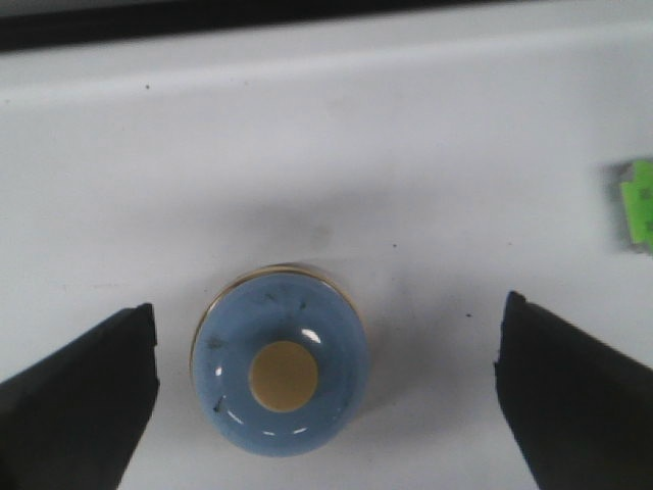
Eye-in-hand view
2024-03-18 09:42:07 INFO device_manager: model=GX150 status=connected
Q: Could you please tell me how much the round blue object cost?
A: I'm sorry, but the photo doesn't show what the round blue object cost.
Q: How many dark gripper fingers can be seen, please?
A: Two dark gripper fingers can be seen.
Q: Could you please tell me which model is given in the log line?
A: The model given in the log line is GX150.
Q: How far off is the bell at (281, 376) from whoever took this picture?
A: Roughly 14.9 cm.
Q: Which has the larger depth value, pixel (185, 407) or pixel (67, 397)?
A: Pixel (185, 407).
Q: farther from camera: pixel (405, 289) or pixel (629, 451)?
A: Pixel (405, 289).
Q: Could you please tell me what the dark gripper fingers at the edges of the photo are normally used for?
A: They are normally used for grasping and holding objects.
